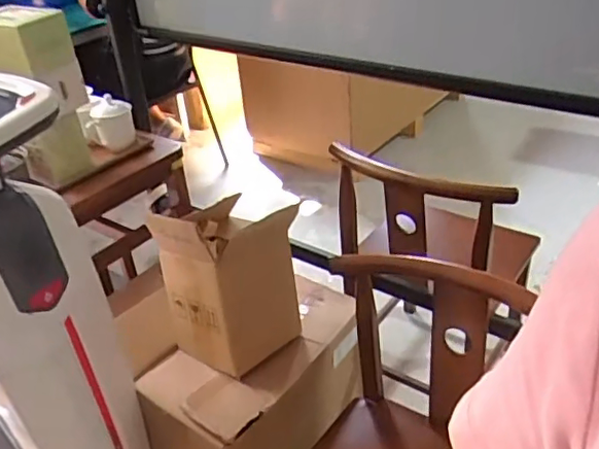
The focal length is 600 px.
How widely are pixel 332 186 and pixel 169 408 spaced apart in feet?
6.55

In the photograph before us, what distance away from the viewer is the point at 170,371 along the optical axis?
1.14 meters

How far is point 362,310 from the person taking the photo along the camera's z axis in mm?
1162

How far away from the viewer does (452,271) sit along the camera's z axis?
0.97 meters

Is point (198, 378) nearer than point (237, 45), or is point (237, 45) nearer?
point (198, 378)

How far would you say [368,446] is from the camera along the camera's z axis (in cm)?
110.2

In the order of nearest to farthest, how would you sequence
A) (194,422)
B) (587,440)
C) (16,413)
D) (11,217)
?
(587,440) → (11,217) → (16,413) → (194,422)

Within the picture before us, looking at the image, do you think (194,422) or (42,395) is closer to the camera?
(42,395)

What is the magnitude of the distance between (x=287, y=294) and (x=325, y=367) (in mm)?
185

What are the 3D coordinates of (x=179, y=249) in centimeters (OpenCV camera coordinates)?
(-22.0, 4.6, 110.1)

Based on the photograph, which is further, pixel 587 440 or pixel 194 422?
pixel 194 422

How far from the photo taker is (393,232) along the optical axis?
4.425 feet

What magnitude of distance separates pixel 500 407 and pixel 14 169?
1.35 m

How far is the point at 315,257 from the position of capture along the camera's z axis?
1.46 meters

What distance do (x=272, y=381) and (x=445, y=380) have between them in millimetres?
318

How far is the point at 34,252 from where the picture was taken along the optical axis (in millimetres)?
824

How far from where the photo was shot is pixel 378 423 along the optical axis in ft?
3.78

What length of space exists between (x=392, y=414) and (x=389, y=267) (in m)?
0.33

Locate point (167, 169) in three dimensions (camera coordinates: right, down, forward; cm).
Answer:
(-34.2, -14.2, 155.3)

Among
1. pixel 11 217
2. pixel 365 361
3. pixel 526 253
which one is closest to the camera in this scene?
pixel 11 217

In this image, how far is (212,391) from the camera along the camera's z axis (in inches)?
43.30

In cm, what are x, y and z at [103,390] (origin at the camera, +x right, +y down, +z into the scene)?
(-34.5, 29.2, 105.5)

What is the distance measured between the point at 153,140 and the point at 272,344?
2.206 feet
